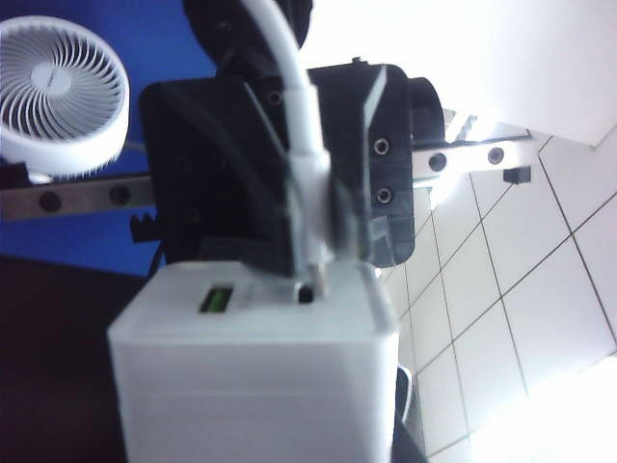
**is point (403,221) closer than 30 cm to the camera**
yes

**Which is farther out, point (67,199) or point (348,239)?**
point (67,199)

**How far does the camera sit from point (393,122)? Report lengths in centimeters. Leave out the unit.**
16.4

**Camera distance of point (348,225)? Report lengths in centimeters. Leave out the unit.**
9.2

